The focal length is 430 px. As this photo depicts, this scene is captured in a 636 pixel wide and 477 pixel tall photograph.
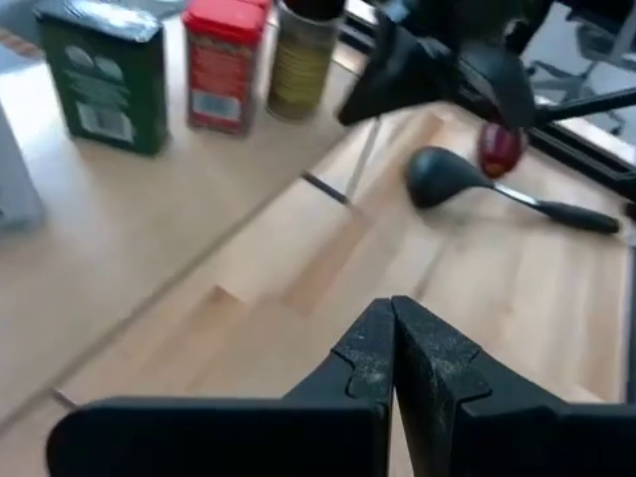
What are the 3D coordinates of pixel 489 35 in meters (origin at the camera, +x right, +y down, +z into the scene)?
(0.100, -0.118, 0.243)

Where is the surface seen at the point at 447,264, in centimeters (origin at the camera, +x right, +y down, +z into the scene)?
(14.8, 3.0, 48.2)

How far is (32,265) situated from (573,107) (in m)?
0.695

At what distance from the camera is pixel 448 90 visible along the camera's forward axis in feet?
0.916

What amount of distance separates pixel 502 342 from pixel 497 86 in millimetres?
304

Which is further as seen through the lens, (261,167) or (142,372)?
(142,372)

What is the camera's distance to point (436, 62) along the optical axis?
0.264 meters

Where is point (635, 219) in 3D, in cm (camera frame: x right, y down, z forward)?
(48.3, -2.9, 61.7)

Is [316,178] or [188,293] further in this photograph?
[316,178]

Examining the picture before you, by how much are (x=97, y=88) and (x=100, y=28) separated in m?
0.037

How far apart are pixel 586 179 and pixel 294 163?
1.835ft

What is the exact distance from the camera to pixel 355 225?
488 mm

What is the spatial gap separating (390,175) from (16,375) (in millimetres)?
450

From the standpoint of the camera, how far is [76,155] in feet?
0.894

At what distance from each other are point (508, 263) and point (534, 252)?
51 millimetres

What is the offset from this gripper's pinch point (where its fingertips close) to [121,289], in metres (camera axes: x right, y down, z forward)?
(-0.118, 0.006, 0.118)

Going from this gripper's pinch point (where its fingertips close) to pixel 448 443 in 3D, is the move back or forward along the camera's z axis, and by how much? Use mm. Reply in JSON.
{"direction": "back", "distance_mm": 47}

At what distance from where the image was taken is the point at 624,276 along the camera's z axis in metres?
0.535

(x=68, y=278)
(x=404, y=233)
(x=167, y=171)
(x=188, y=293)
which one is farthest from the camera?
(x=404, y=233)

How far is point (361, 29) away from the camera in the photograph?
0.734m

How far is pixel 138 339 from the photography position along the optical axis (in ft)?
1.181

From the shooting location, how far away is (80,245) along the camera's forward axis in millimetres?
236

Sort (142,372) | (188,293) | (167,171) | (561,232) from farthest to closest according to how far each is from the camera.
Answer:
(561,232), (188,293), (142,372), (167,171)

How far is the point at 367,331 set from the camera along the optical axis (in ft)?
0.271

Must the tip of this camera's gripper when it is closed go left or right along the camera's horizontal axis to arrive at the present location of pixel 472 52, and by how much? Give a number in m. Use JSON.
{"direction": "right", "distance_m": 0.068}

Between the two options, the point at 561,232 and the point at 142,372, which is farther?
the point at 561,232

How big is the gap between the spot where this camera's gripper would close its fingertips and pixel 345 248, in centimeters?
35.6
